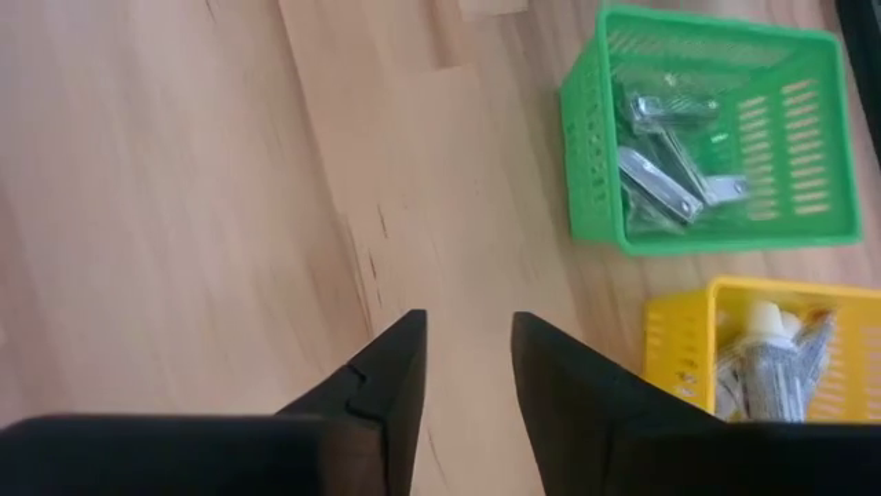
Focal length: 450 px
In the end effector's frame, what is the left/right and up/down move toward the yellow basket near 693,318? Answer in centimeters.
right: 11.2, down: 5.0
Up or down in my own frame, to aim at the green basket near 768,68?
up
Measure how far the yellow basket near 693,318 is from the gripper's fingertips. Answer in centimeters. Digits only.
15.4
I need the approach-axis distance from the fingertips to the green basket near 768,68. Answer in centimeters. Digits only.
18.1
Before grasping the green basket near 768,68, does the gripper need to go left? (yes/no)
no
